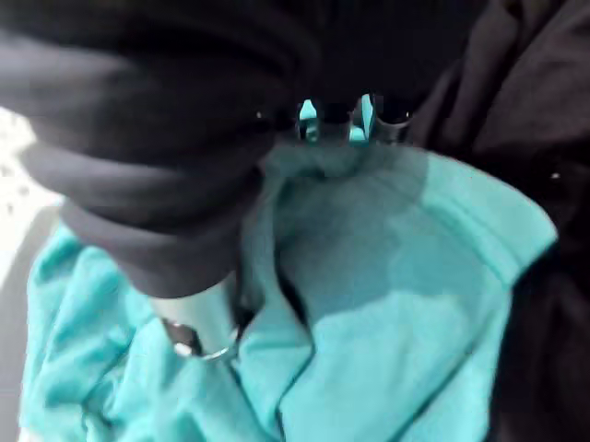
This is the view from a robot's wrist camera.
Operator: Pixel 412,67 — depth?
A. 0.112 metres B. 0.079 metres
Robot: B
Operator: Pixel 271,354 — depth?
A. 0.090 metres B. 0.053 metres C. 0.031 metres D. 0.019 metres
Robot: A
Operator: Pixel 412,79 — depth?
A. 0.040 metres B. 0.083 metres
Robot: B
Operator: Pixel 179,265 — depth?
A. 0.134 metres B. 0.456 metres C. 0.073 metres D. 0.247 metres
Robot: C
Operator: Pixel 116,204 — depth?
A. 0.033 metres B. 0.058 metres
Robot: B
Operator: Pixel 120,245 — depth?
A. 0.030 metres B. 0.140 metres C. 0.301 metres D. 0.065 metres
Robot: D
